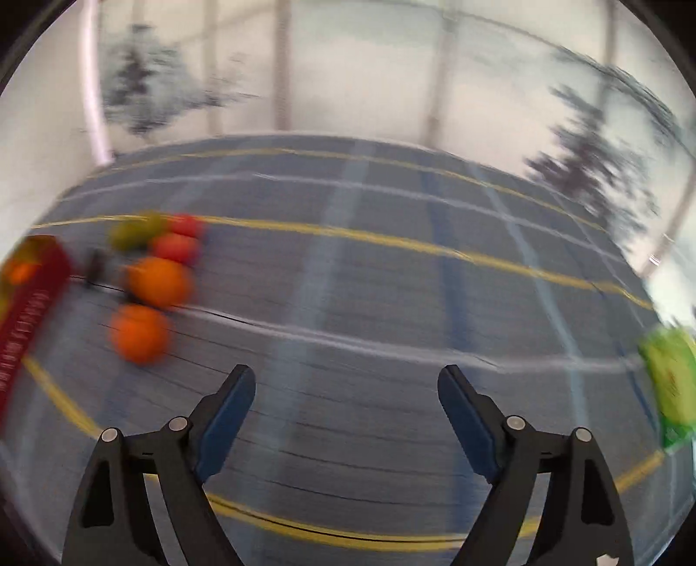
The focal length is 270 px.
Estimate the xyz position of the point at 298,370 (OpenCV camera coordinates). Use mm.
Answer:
(-28, 43, 149)

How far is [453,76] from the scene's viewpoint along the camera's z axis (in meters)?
0.53

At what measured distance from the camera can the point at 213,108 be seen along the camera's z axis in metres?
0.87

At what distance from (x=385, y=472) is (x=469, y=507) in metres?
0.05

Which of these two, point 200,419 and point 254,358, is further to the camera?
point 254,358

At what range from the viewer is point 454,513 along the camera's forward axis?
95mm

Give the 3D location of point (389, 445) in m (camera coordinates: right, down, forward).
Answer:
(0.022, 0.077, 0.122)

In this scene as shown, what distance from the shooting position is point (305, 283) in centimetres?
19.5

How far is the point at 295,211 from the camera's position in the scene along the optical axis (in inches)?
10.23

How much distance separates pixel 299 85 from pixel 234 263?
781 millimetres

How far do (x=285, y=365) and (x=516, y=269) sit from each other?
0.23 meters

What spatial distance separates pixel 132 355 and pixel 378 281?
17.9 centimetres

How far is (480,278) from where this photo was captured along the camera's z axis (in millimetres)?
212

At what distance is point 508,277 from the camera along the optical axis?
216 mm

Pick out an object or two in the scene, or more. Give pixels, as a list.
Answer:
- green packet (671, 383)

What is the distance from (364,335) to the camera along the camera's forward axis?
0.17 m

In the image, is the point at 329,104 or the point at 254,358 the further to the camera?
the point at 329,104

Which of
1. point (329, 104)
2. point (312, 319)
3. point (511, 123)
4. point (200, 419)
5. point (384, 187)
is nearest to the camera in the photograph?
point (200, 419)
